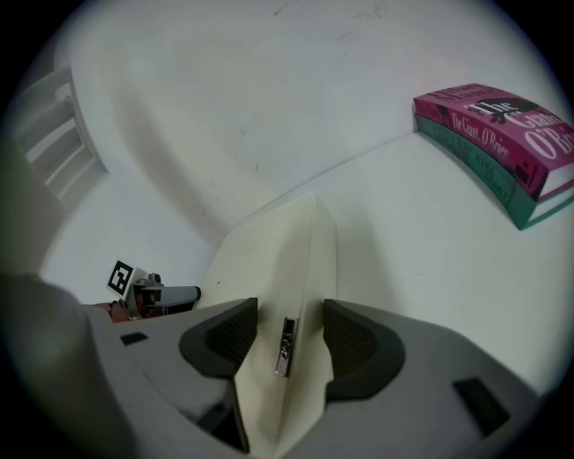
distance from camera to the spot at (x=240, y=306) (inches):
3.0
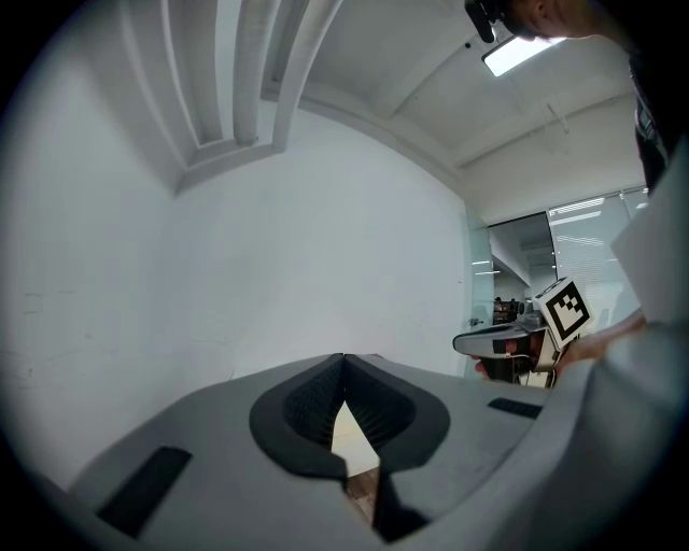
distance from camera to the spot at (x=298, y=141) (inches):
35.3
